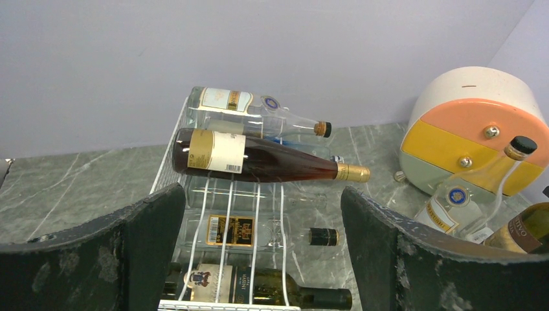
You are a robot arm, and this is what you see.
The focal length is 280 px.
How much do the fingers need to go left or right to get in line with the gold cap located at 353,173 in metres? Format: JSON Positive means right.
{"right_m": 0.139}
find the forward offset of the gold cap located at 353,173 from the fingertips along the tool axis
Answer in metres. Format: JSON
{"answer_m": 0.198}
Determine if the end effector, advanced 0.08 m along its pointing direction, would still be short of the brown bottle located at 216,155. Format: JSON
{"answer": true}
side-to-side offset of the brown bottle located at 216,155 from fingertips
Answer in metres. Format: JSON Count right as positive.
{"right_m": -0.081}
